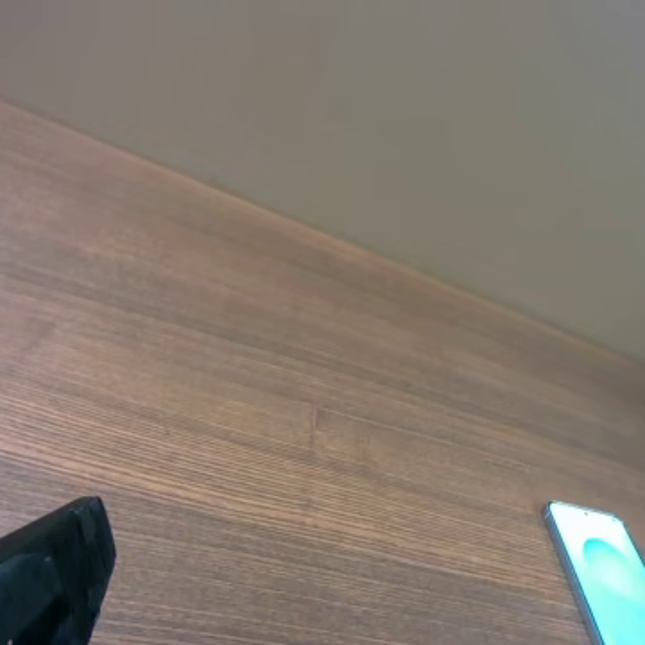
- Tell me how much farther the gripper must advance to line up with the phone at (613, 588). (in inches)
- 7.4 in
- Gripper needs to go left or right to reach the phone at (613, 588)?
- right
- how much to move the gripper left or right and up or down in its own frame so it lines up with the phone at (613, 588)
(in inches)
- right 5.3 in, down 9.5 in
